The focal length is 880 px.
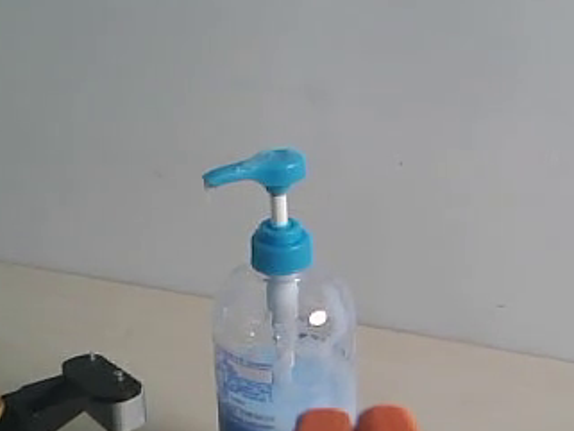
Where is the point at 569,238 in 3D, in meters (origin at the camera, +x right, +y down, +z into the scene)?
(0.231, 0.019, 0.708)

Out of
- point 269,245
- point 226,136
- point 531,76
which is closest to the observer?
point 269,245

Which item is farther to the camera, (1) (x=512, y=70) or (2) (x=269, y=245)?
(1) (x=512, y=70)

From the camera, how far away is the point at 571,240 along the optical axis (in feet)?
2.323

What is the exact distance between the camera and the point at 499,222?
2.385ft

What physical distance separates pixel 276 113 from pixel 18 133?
0.285 m

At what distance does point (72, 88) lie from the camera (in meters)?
0.845

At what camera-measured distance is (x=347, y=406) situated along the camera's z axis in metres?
0.542

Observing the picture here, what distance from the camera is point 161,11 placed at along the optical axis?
771 mm

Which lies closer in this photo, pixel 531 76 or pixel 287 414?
pixel 287 414

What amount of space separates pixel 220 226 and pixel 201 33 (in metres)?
0.185

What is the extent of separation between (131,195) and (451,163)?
1.068 feet

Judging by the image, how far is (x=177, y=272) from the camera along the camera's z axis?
0.892m

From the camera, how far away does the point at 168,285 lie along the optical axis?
903mm

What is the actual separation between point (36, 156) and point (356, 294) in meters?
0.350

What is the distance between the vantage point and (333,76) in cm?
73.2

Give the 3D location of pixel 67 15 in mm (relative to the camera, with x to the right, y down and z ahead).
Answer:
(-196, -180, 812)

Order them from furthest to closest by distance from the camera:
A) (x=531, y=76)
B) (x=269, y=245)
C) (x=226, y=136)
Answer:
(x=226, y=136) → (x=531, y=76) → (x=269, y=245)

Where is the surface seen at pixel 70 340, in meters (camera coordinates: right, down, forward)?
(-0.199, 0.116, 0.827)

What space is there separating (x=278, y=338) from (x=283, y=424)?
0.054 metres

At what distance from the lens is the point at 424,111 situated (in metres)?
0.712

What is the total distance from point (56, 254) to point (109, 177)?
128 mm
